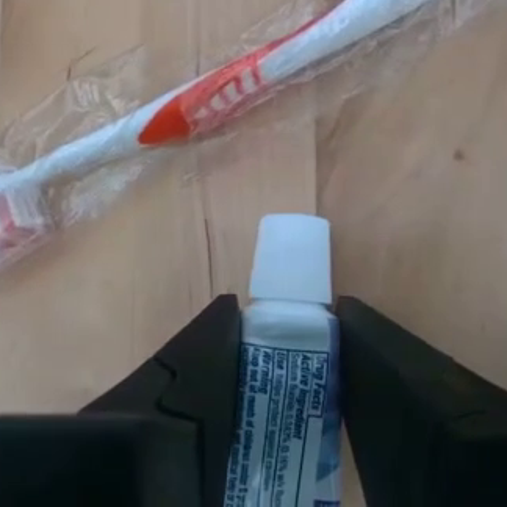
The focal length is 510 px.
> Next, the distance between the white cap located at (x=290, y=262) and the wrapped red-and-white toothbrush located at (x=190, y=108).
As the crow flies, the white cap to the wrapped red-and-white toothbrush is 4.5 cm.
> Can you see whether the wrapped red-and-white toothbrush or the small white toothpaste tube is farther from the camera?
As for the wrapped red-and-white toothbrush and the small white toothpaste tube, the farther away is the wrapped red-and-white toothbrush.
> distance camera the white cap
From where the picture was taken, the white cap is about 9.1 cm away.
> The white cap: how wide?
Side to side, the width of the white cap is about 1.4 cm.
